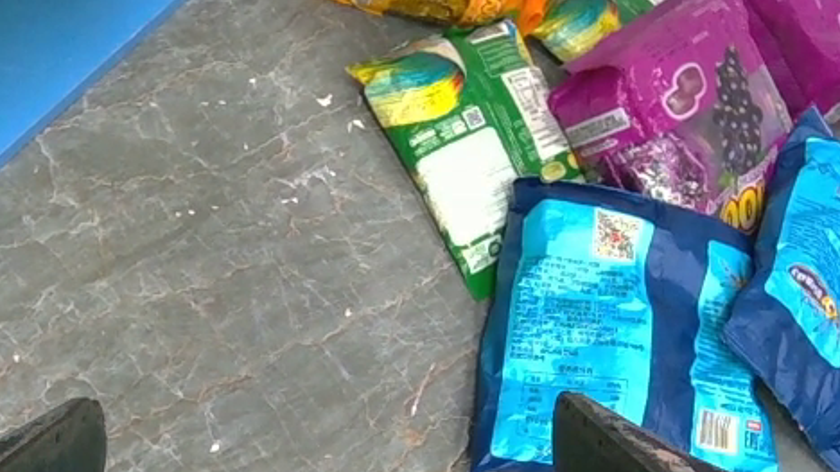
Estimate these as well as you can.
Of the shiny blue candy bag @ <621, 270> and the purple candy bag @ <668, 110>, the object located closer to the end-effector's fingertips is the shiny blue candy bag.
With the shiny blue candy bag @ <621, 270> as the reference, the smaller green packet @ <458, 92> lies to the left in the picture.
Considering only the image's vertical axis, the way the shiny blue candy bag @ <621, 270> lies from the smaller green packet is down.
